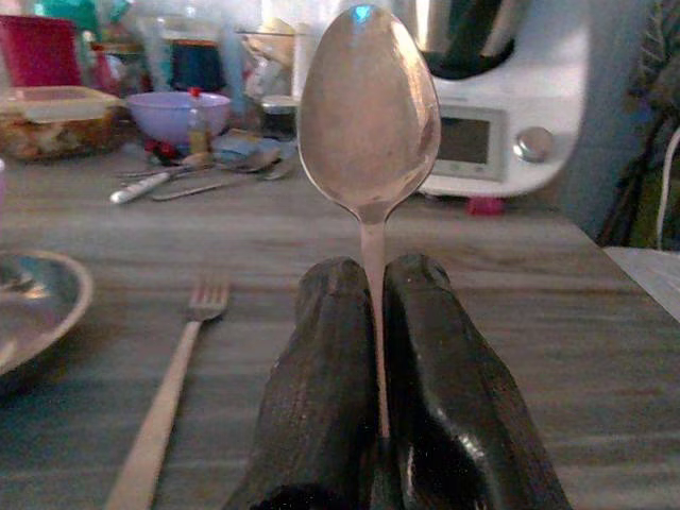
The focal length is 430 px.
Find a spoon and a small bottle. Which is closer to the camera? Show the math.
Spoon: at (369, 124), depth ≈ 12.2 cm
Small bottle: at (199, 128), depth ≈ 53.2 cm
Depths: 12.2 < 53.2
Answer: spoon
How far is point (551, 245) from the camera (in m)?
0.38
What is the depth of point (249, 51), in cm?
64.0
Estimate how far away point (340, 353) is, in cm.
6.3
